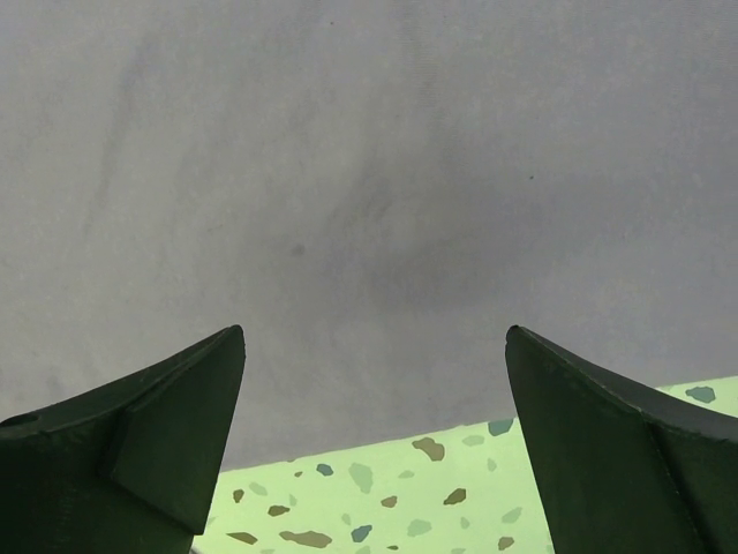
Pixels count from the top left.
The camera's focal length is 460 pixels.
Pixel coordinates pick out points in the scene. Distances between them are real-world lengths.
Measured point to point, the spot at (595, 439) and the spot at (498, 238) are 138 millimeters apart.
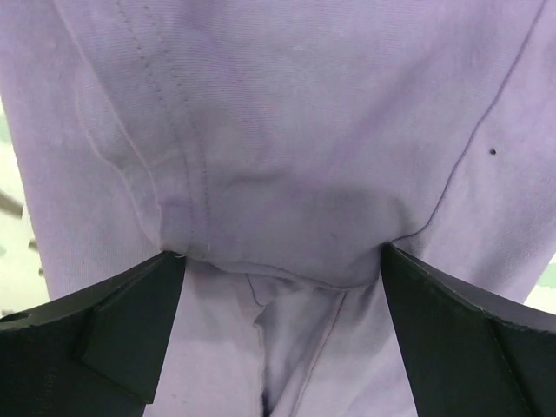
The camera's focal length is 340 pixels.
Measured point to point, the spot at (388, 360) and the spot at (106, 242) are 143 millimeters apart.
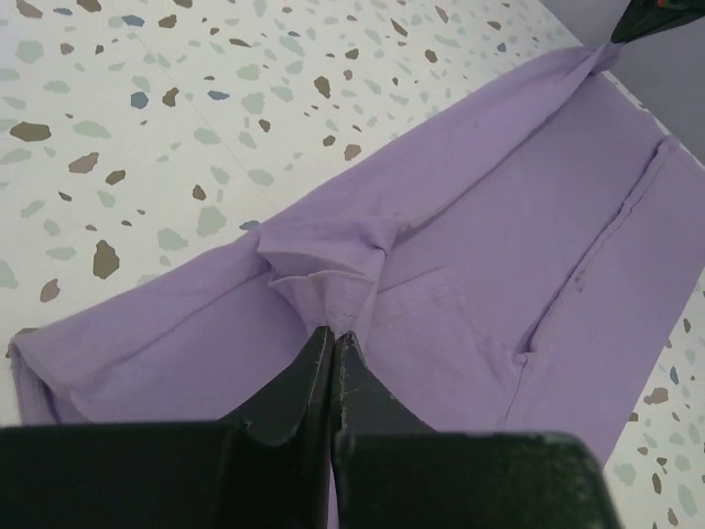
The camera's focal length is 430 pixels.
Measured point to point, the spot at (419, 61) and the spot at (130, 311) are 357 millimeters apart.
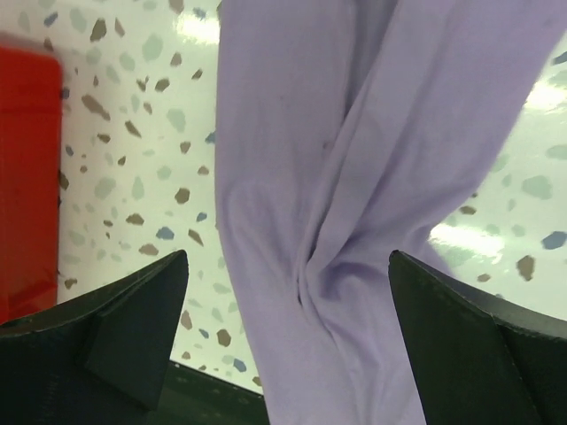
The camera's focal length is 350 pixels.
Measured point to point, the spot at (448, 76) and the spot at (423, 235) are 110 millimeters apart.
